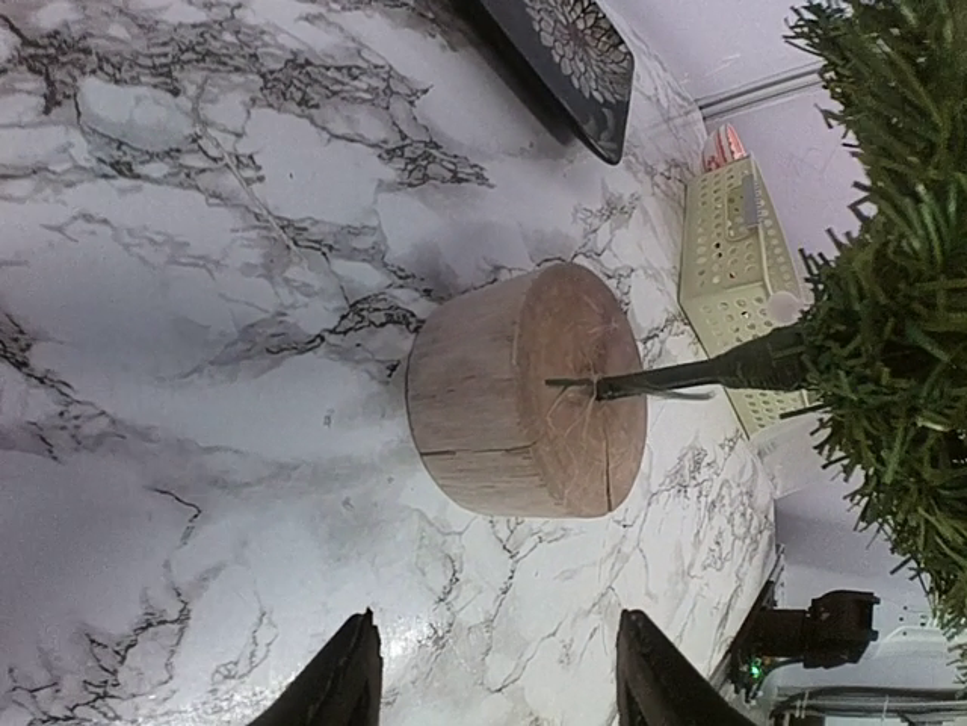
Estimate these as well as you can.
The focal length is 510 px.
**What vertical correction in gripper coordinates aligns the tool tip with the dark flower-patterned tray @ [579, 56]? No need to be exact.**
166 millimeters up

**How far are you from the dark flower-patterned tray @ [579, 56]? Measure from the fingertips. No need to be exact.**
383 millimeters

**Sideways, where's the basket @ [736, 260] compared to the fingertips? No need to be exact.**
201 millimeters to the right

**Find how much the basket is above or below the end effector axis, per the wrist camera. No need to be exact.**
11 millimeters up

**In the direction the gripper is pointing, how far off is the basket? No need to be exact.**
327 millimeters

